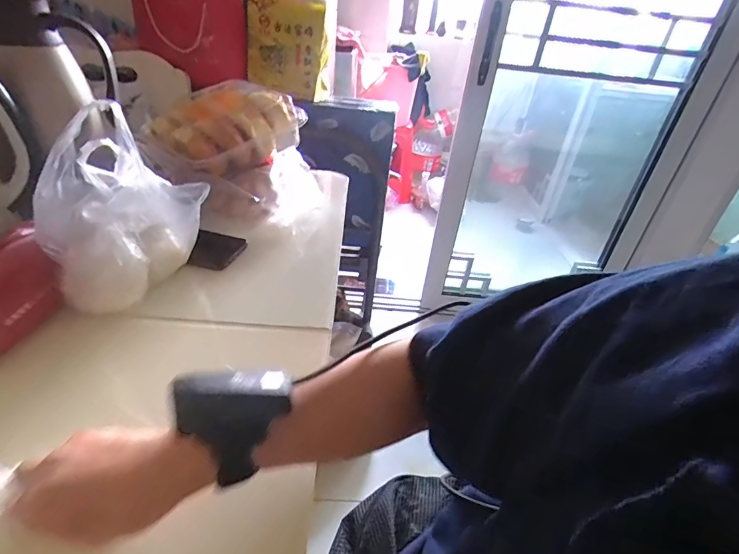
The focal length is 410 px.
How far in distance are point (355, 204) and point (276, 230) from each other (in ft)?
2.143

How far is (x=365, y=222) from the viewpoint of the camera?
1354 mm

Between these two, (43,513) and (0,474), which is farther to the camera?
(0,474)

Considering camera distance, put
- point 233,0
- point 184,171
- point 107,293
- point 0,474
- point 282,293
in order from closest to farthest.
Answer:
point 0,474 < point 107,293 < point 184,171 < point 282,293 < point 233,0

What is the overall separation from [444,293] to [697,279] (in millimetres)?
1641

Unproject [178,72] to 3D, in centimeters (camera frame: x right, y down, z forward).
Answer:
(-49.7, -53.3, 107.7)

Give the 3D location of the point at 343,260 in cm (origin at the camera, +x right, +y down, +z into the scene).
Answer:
(-9.1, -6.0, 147.4)

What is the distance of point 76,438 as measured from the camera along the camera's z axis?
273mm

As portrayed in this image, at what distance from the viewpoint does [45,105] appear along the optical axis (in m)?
0.549

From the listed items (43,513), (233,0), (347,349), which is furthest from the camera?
(347,349)

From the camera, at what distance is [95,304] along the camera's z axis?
44.8 centimetres

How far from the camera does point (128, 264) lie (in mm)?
439

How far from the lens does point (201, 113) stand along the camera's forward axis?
0.694m

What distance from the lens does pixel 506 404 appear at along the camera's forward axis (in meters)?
0.253

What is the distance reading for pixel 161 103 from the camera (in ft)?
3.674

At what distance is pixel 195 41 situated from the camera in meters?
1.040

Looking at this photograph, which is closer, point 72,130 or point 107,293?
point 72,130

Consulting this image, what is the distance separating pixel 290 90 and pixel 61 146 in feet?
3.053

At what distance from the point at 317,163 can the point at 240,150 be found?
1.989 feet

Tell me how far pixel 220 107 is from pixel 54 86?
23.0 cm

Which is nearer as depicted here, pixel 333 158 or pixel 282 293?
pixel 282 293

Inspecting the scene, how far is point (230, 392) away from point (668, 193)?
1.760 m

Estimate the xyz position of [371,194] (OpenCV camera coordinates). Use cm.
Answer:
(0.5, -25.7, 130.0)
